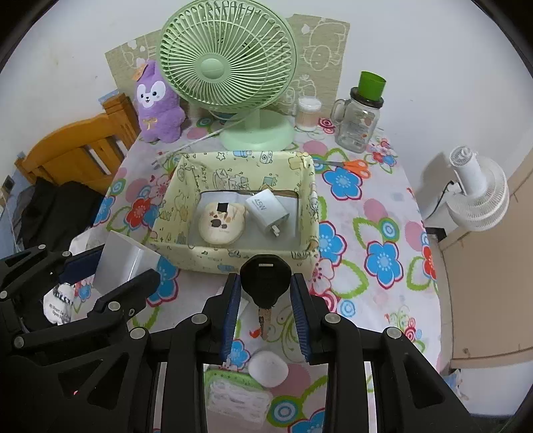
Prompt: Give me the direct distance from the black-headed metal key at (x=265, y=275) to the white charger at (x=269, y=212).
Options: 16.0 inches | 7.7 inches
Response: 7.7 inches

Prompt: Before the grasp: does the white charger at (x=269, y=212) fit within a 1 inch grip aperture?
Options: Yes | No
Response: No

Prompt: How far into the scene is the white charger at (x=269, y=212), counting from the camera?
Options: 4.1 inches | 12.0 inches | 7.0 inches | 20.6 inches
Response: 12.0 inches

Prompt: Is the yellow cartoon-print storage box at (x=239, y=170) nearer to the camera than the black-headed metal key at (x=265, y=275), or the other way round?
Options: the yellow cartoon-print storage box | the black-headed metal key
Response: the black-headed metal key

